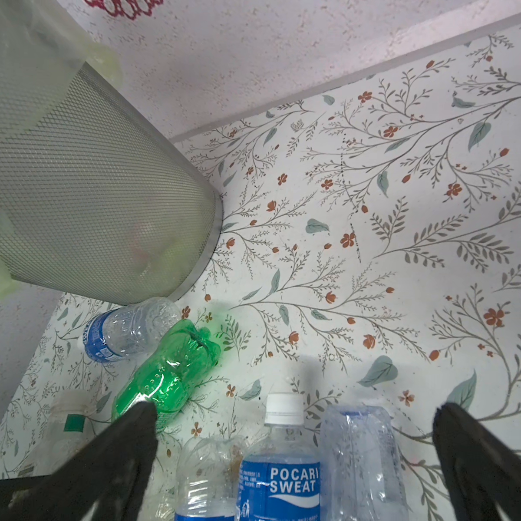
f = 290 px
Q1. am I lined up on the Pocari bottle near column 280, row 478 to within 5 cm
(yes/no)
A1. No.

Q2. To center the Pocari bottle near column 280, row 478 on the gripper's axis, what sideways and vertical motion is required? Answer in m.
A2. left by 0.012, down by 0.126

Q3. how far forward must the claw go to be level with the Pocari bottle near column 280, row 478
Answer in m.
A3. 0.051

